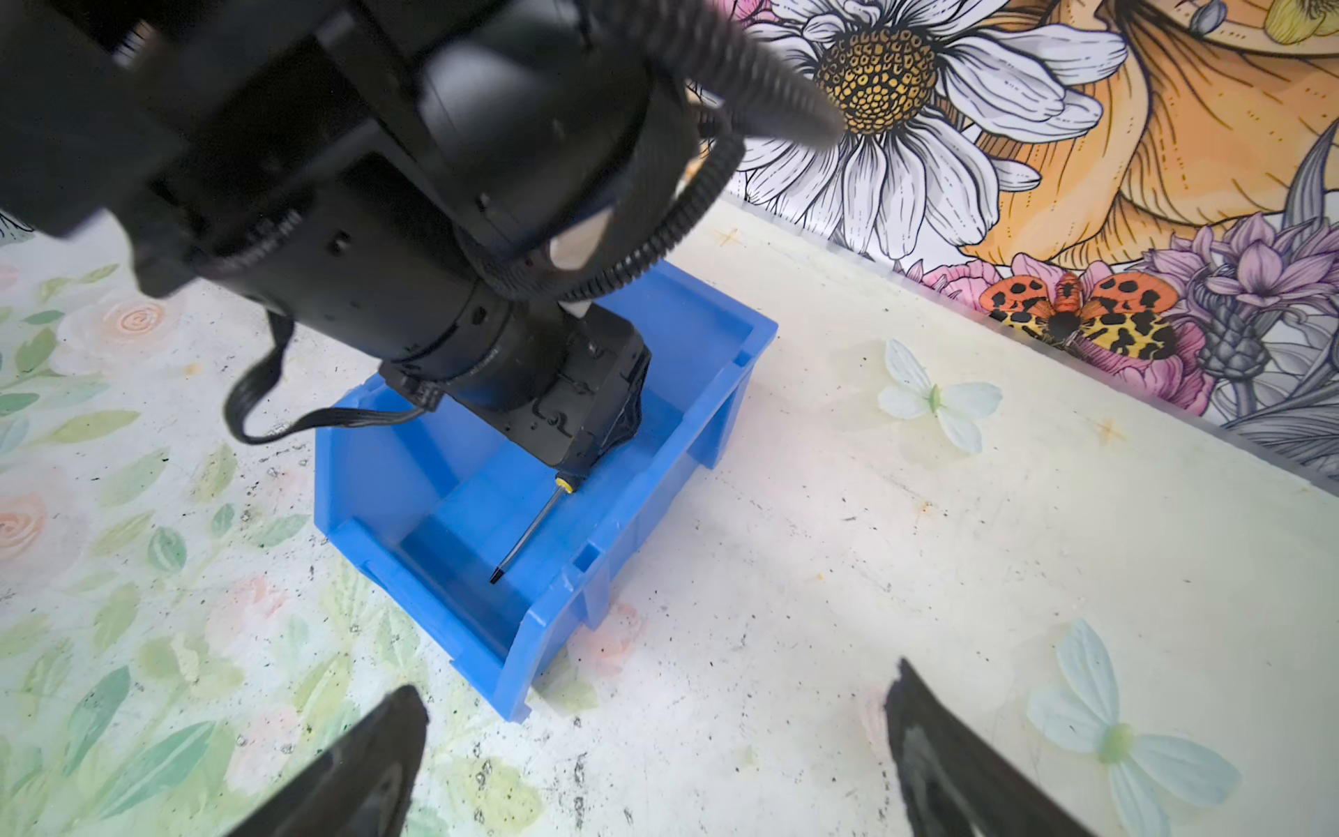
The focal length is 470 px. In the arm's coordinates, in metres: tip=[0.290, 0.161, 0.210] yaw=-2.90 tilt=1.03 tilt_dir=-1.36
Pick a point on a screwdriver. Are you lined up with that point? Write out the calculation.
Screwdriver: pixel (524, 534)
Where the gripper would land, going straight down: (636, 735)
Error right in the image: about -0.079 m
Error up in the image: about 0.111 m
Image right, in the arm's axes = (cos(yaw), sin(yaw)) = (cos(-2.90), sin(-2.90)) = (-0.971, -0.239)
Image up, in the arm's axes = (-sin(yaw), cos(yaw)) = (0.239, -0.971)
Move = error right * image right + error up * image up = -0.079 * (-0.971, -0.239) + 0.111 * (0.239, -0.971) = (0.103, -0.089) m
Goal = tip + move = (0.290, 0.161) + (0.103, -0.089) = (0.393, 0.072) m
Distance to move = sqrt(0.103^2 + (-0.089)^2) = 0.136 m
Lined up (within 0.02 m)? 0.136 >= 0.02, so no
